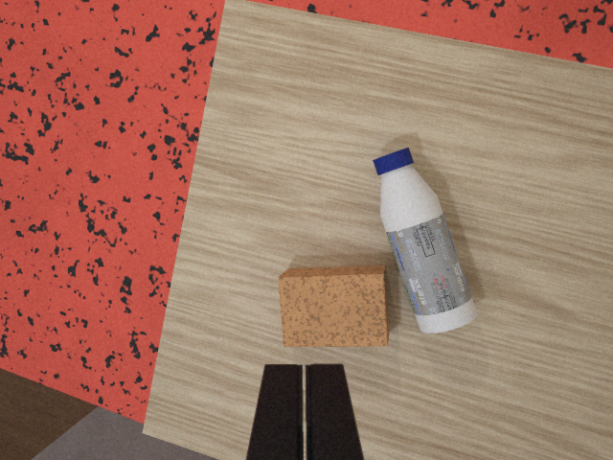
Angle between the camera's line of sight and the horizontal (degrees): 77 degrees
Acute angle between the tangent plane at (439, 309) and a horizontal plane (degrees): 7 degrees
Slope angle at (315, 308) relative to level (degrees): 0 degrees
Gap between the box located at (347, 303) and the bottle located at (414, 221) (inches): 0.5 in
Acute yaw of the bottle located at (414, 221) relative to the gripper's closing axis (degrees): 71 degrees
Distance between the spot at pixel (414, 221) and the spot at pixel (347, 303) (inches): 3.4 in
